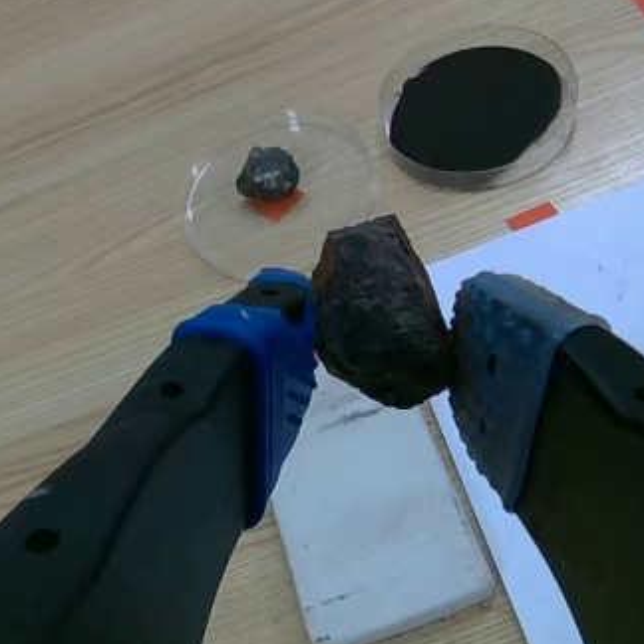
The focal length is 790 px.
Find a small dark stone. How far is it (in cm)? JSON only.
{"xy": [384, 340], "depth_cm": 14.0}
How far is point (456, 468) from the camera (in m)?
0.28
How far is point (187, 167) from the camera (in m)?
0.39
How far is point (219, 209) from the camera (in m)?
0.37
